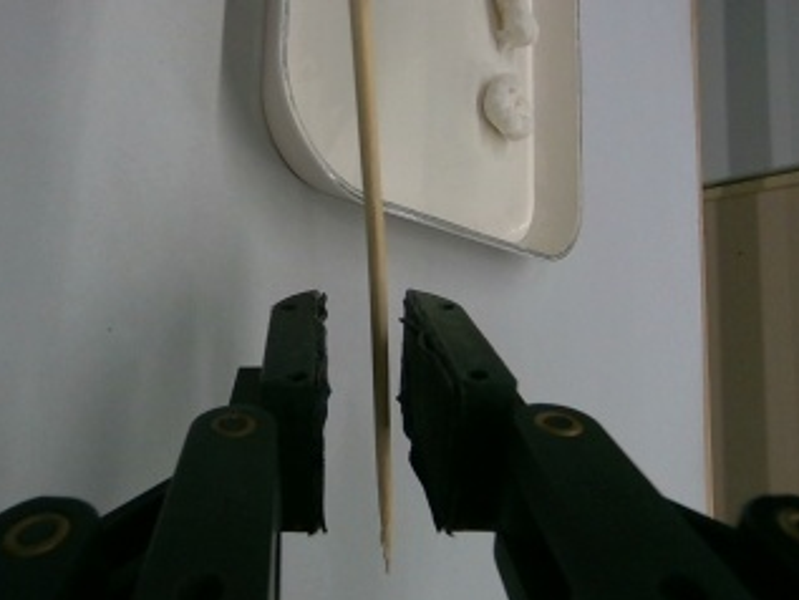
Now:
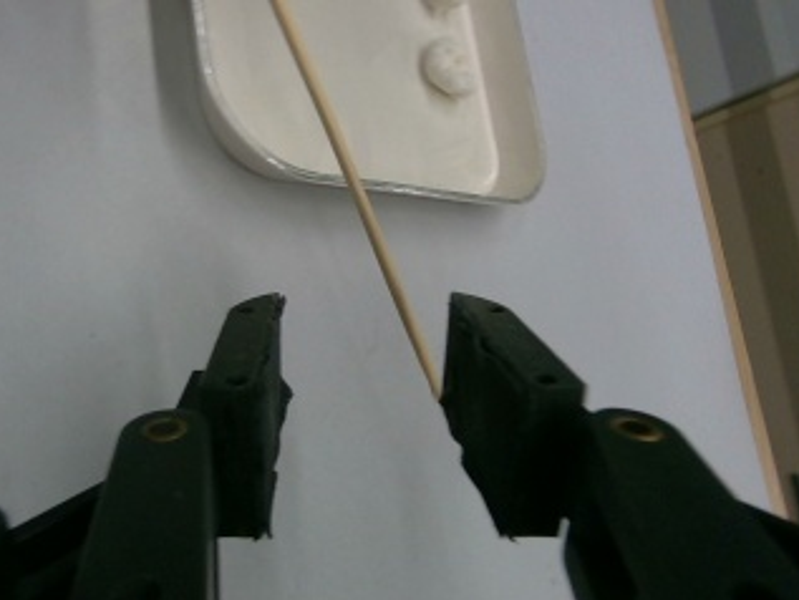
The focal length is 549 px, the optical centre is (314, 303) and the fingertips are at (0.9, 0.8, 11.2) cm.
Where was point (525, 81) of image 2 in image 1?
[576, 136]
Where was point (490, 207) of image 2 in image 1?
[520, 258]
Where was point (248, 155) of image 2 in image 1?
[305, 162]
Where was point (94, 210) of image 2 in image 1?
[134, 193]
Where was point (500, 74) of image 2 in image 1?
[550, 123]
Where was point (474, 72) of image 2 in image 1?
[529, 116]
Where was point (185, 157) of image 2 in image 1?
[236, 149]
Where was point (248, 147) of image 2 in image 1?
[309, 155]
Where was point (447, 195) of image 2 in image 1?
[482, 238]
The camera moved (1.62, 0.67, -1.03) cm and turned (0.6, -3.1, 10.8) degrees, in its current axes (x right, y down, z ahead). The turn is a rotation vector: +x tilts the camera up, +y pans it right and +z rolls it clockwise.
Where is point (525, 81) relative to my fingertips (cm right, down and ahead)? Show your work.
Match in image 1: (576, 136)
Lens distortion: small
Without the rotation = (576, 136) rotated by (-0.6, 3.1, -10.8) degrees = (576, 88)
Disparity in x = 576 - 525 = 51 px
Pixels from centre = 576 - 314 = 262 px
Depth = (focal length × move right - pixels from centre × move ahead) / disparity = (549 × 1.62 - 262 × (-1.03)) / 51 = (889.38 - (-269.86)) / 51 = 1159.24 / 51 = 22.7 cm
Right of the camera = (x - centre x) × depth / focal length = (525 - 314) × 22.7 / 549 = 8.7 cm
Down from the camera = (y - centre y) × depth / focal length = (81 - 303) × 22.7 / 549 = -9.2 cm
Offset = (right, down, depth) - fingertips = (8.7, -9.2, 22.7) - (0.9, 0.8, 11.2) = (7.8, -10.0, 11.5) cm
Would closing now pinch that exact spot? no
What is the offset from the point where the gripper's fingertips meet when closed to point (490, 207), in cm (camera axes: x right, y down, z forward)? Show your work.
Match in image 1: (520, 258)
Lens distortion: small
Without the rotation = (520, 258) rotated by (-0.6, 3.1, -10.8) degrees = (542, 221)
Disparity in x = 542 - 490 = 52 px
Pixels from centre = 542 - 314 = 228 px
Depth = (focal length × move right - pixels from centre × move ahead) / disparity = (549 × 1.62 - 228 × (-1.03)) / 52 = (889.38 - (-234.84)) / 52 = 1124.22 / 52 = 21.6 cm
Right of the camera = (x - centre x) × depth / focal length = (490 - 314) × 21.6 / 549 = 6.9 cm
Down from the camera = (y - centre y) × depth / focal length = (207 - 303) × 21.6 / 549 = -3.8 cm
Offset = (right, down, depth) - fingertips = (6.9, -3.8, 21.6) - (0.9, 0.8, 11.2) = (6.0, -4.6, 10.4) cm
Would closing now pinch that exact spot? no
